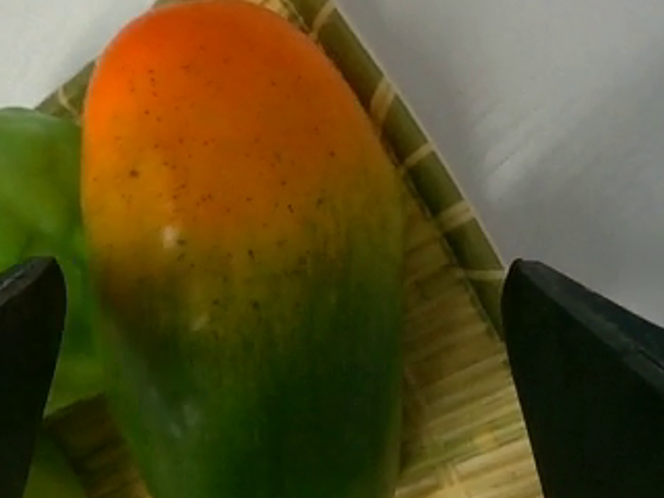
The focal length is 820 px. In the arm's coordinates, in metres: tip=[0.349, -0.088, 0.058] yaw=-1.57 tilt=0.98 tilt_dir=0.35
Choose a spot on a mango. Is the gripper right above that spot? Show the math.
Mango: pixel (247, 310)
Going straight down, the gripper lands at: (280, 276)
Error right in the image ≈ 0.001 m
Error up in the image ≈ -0.005 m
Image right, in the arm's axes = (cos(yaw), sin(yaw)) = (cos(-1.57), sin(-1.57)) = (0.001, -1.000)
Image up, in the arm's axes = (-sin(yaw), cos(yaw)) = (1.000, 0.001)
Move = error right × image right + error up × image up = 0.001 × (0.001, -1.000) + (-0.005) × (1.000, 0.001) = (-0.005, -0.001) m
New position = tip + move = (0.349, -0.088) + (-0.005, -0.001) = (0.344, -0.089) m
Distance to move = √((-0.005)² + (-0.001)²) = 0.005 m
Lined up (within 0.02 m)? 0.005 < 0.02, so yes
